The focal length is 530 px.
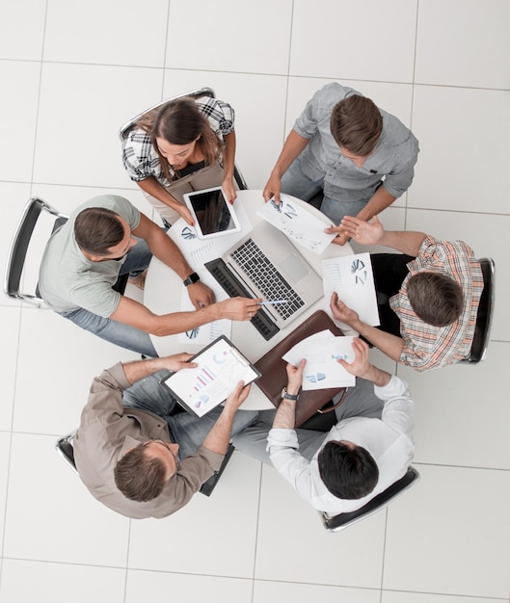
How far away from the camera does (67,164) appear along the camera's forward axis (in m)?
2.89

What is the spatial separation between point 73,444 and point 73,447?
2cm

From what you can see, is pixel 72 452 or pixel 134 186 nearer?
pixel 72 452

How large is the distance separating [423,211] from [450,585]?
1939 mm

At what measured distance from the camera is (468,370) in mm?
2738

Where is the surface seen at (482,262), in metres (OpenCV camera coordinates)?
(0.88, -0.15, 2.04)

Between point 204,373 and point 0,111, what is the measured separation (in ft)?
6.58

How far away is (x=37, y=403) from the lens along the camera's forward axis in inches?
111

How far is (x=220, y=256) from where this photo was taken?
85.1 inches

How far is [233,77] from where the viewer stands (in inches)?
114

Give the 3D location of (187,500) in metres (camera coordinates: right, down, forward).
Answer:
(-0.27, 0.79, 2.09)

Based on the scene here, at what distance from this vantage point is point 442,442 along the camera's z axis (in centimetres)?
273

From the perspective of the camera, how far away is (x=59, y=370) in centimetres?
282

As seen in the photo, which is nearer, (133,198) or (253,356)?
(253,356)

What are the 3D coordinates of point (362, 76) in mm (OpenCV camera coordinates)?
(586, -1221, 2869)

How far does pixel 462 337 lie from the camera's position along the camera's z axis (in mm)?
1989

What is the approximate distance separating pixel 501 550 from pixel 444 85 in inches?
96.7

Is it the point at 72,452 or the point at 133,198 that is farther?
the point at 133,198

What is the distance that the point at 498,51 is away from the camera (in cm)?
285

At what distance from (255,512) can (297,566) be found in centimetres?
35

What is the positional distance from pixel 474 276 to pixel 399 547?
154cm
